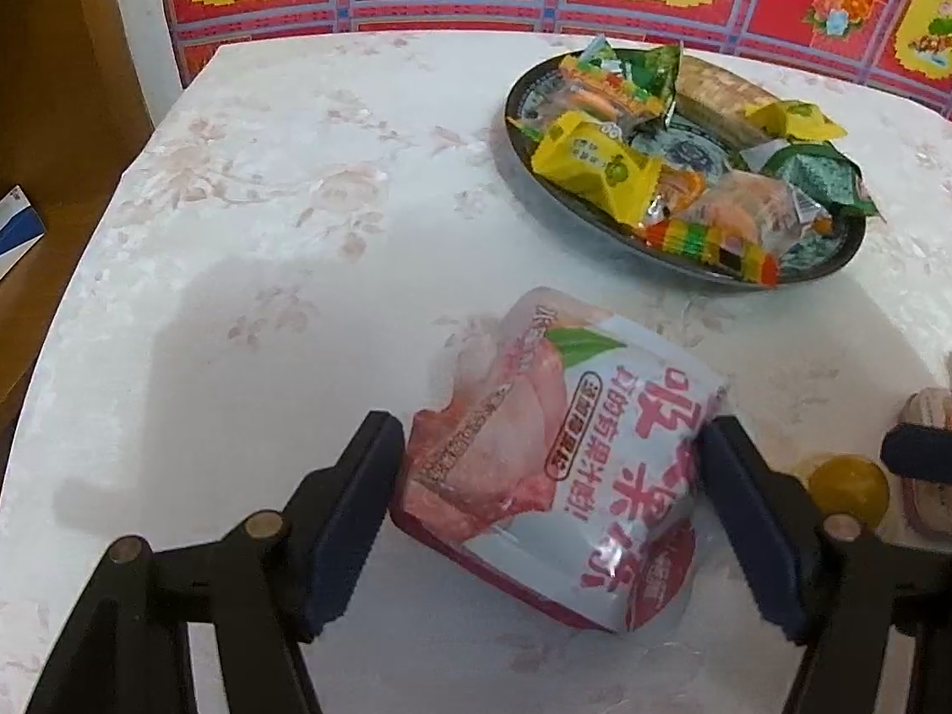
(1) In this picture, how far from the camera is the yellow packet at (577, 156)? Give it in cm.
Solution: about 18.0 cm
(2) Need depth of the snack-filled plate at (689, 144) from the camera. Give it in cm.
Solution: about 24.6 cm
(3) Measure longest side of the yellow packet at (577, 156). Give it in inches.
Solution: about 1.8 in
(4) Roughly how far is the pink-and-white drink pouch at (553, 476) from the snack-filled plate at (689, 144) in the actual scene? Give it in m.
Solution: about 0.195 m
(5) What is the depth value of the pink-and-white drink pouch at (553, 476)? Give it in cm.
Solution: about 9.9 cm
